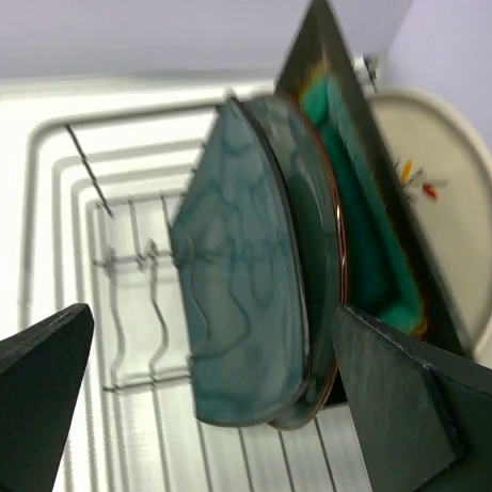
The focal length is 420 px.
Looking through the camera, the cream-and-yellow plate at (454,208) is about 228 millimeters away.
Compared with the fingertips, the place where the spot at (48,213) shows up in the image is higher.
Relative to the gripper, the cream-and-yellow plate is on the right.
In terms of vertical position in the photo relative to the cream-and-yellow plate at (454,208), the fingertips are further down.
